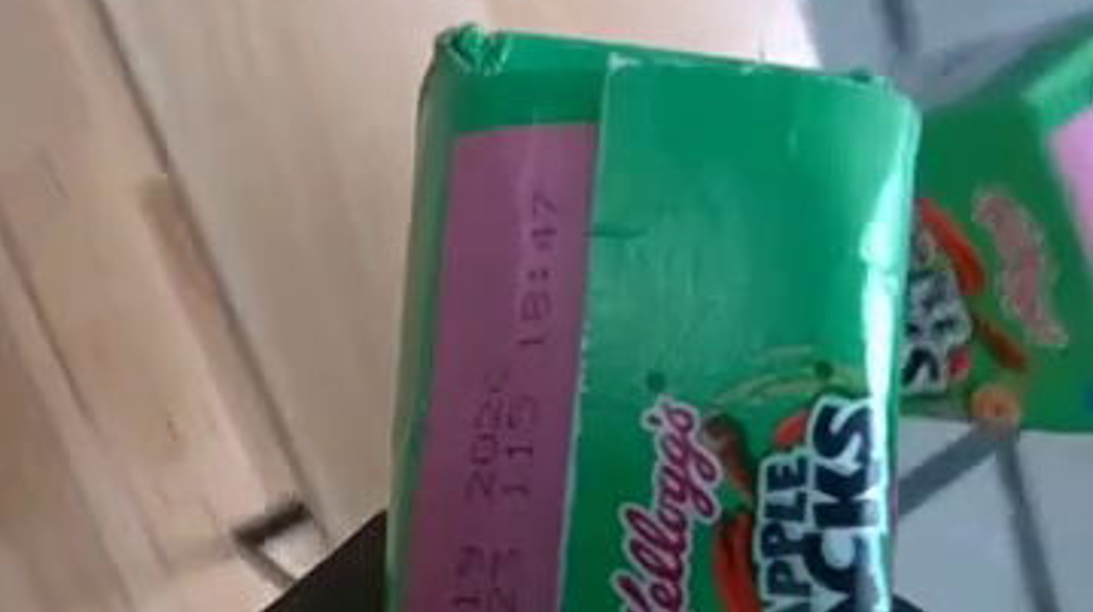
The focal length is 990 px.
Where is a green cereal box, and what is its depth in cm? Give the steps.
Location: (659, 443)
Endpoints: (392, 476), (891, 500)
Size in the image = √((891 − 392)² + (500 − 476)²) = 500 px
Physical size ≈ 3.5 cm
Depth = focal length × physical size / size in the image = 990 × 3.5 / 500 = 6.9 cm
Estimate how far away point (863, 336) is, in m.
0.069
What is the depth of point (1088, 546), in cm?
207.9
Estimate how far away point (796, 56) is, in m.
0.298
